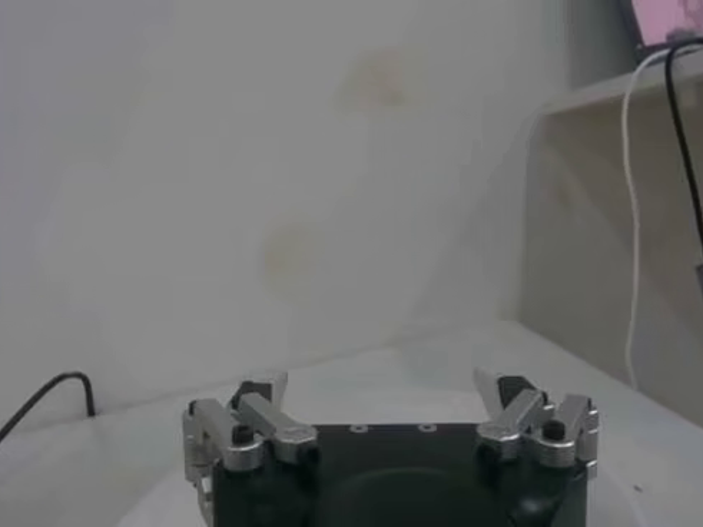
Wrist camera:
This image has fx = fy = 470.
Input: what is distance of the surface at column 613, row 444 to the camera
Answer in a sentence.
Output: The surface at column 613, row 444 sits 32.5 centimeters from the camera.
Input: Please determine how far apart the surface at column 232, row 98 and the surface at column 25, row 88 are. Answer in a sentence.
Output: The actual distance between the surface at column 232, row 98 and the surface at column 25, row 88 is close to 20.8 centimeters.
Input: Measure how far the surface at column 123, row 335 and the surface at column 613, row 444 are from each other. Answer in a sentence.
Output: A string stretched from the surface at column 123, row 335 to the surface at column 613, row 444 would measure 49.8 centimeters.
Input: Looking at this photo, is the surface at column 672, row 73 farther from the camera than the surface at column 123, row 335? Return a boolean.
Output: False
